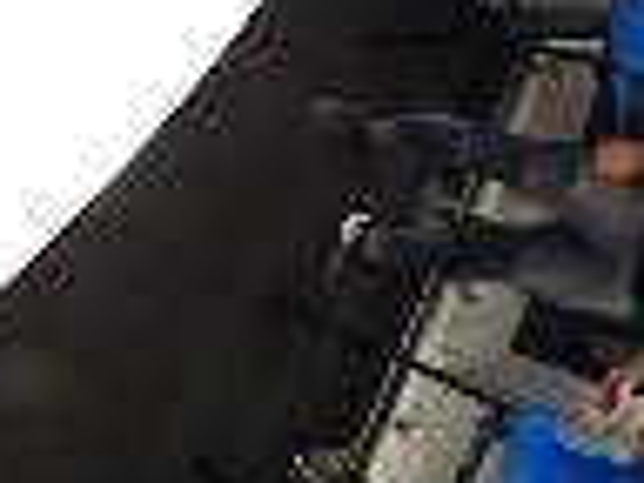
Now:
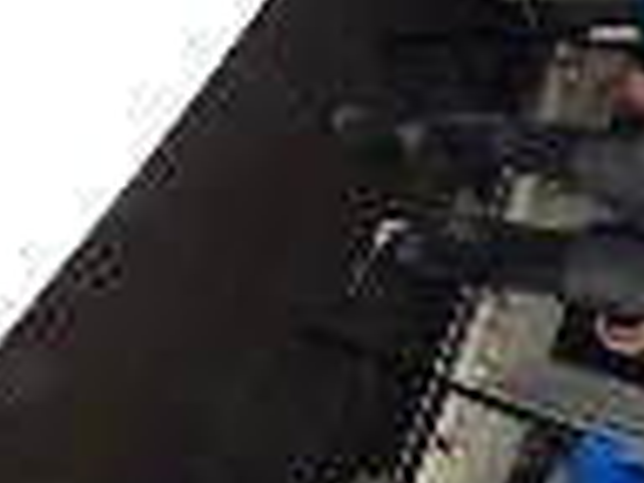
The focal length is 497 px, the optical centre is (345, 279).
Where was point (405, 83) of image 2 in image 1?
[390, 80]
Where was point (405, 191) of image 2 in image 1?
[374, 185]
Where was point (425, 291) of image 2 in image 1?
[382, 283]
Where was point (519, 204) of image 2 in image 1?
[489, 203]
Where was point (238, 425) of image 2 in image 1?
[208, 389]
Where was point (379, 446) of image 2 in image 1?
[339, 421]
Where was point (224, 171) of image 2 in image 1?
[209, 152]
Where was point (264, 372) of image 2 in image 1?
[235, 341]
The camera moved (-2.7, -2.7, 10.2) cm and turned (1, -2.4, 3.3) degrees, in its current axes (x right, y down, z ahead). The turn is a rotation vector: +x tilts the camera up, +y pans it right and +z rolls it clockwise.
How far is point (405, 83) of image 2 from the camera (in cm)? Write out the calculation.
In image 1: (390, 80)
Lens distortion: too large to triangulate
Depth by eye: about 150.3 cm
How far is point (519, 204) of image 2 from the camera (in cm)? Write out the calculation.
In image 1: (489, 203)
Lens distortion: too large to triangulate
Depth by eye: about 225.8 cm
